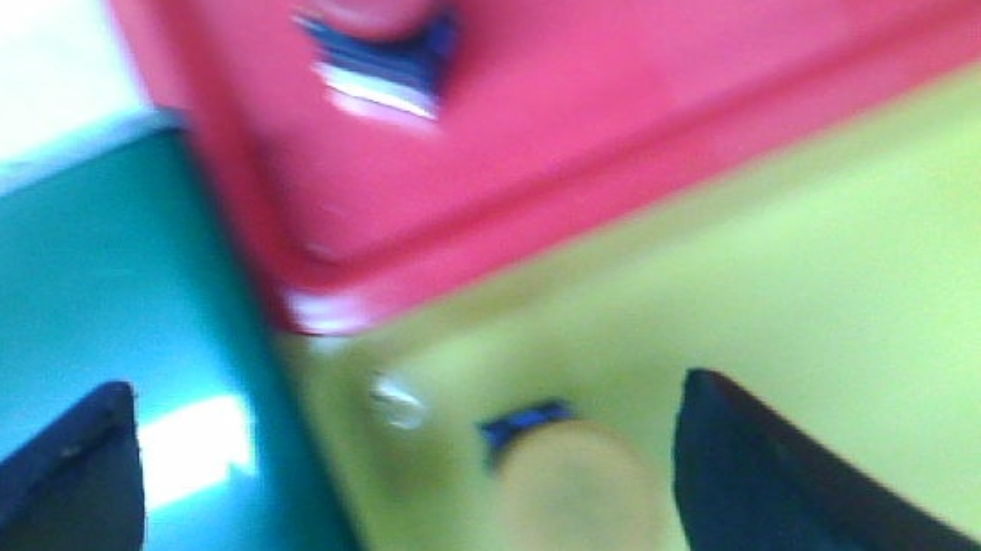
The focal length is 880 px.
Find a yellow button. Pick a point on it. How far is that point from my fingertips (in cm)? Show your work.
Where the fingertips would meet: pixel (427, 445), depth ≈ 11.7 cm
Yellow button: pixel (578, 496), depth ≈ 19.5 cm
Ahead = object depth - fingertip depth = 19.5 - 11.7 = 7.8 cm
Right of the fingertips ≈ 3.5 cm
Down from the fingertips ≈ 3.3 cm
Straight-line distance = √(ahead² + right² + down²) = √(7.8² + 3.5² + 3.3²) = 9.2 cm
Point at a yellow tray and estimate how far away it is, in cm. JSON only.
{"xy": [816, 277], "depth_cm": 27.2}
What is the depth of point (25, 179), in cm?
21.4
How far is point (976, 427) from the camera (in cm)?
26.3
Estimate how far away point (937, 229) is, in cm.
27.3
